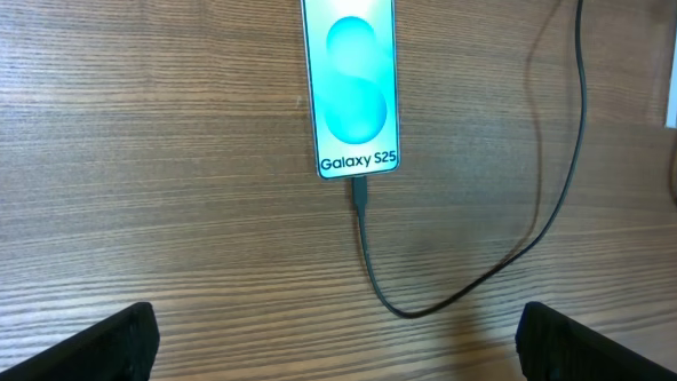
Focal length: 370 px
### How far from the camera would you say the surface at (71, 263) is (cm)? Digits only.
26.3

### The surface at (595, 131) and the charger near (361, 224): which is further from the camera?
surface at (595, 131)

### What is the true 3D distance from the surface at (136, 5) to the charger near (361, 224) (cm)? Digits only.
22.9

### Which is nearest the camera out of the surface at (136, 5) and the surface at (436, 247)?
surface at (136, 5)

### How far back from the lens is the surface at (277, 342) (cm)? Digits only.
32.5

